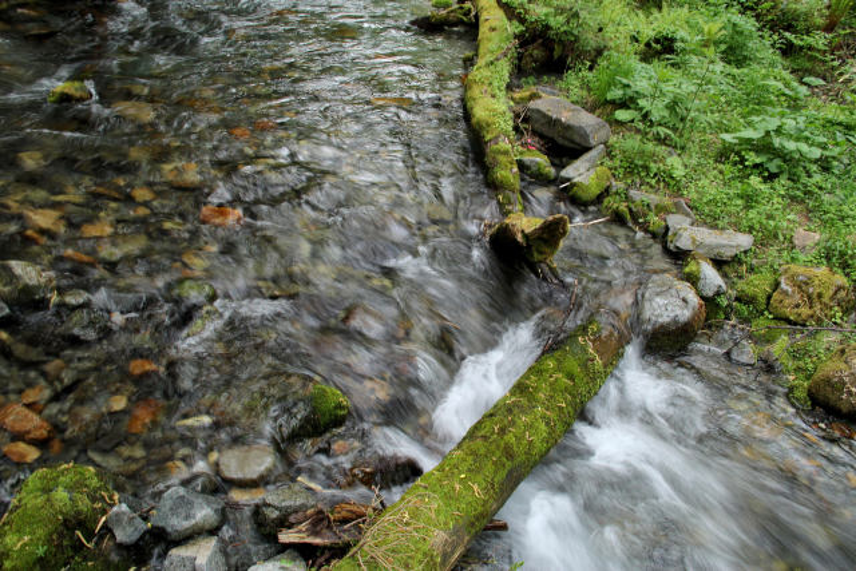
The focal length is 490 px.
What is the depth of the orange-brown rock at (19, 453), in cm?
280.3
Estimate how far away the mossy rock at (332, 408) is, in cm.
338.5
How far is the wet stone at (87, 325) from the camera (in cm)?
368.0
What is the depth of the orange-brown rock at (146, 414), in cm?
321.1
